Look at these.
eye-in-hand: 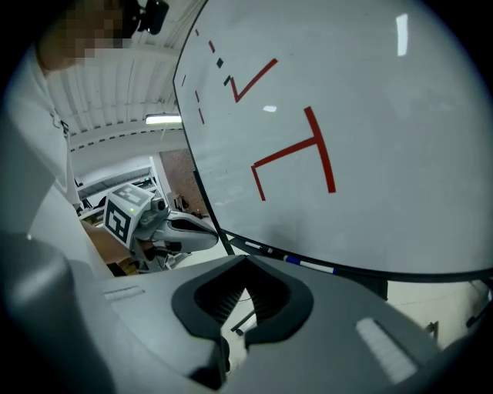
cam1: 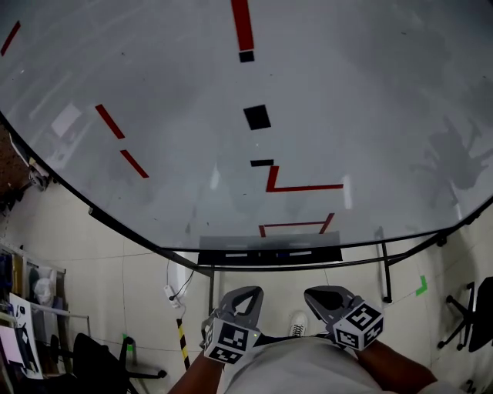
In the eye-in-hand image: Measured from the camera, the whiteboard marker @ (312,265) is 193 millimetres away.
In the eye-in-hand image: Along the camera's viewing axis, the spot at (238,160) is 276 millimetres out.
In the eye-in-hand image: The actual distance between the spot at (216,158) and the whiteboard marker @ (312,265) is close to 373 millimetres.
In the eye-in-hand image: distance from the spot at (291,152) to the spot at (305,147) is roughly 24 millimetres
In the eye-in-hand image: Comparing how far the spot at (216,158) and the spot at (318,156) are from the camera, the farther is the spot at (216,158).
